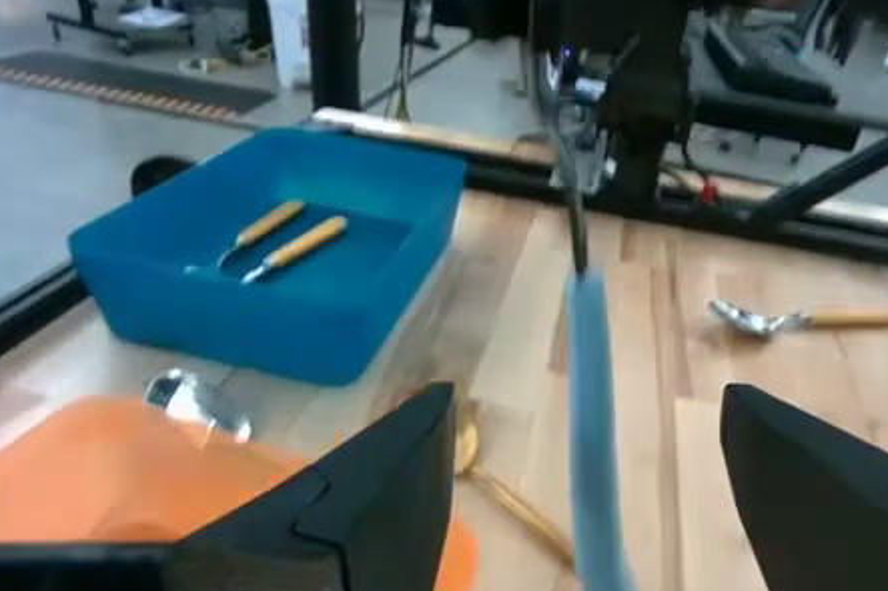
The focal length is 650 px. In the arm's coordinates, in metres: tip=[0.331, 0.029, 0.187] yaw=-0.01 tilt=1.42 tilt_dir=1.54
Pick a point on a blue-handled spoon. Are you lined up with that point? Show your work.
Blue-handled spoon: pixel (592, 421)
Spot straight below the gripper: below the image
Offset right in the image ≈ 0.004 m
Offset up in the image ≈ 0.016 m
Image right, in the arm's axes = (cos(yaw), sin(yaw)) = (cos(-0.01), sin(-0.01)) = (1.000, -0.010)
Image up, in the arm's axes = (-sin(yaw), cos(yaw)) = (0.010, 1.000)
Move = offset right × image right + offset up × image up = 0.004 × (1.000, -0.010) + 0.016 × (0.010, 1.000) = (0.004, 0.016) m
Goal = tip + move = (0.331, 0.029) + (0.004, 0.016) = (0.335, 0.045) m
Distance to move = √(0.004² + 0.016²) = 0.016 m
Lined up (within 0.02 m)? 0.016 < 0.02, so yes
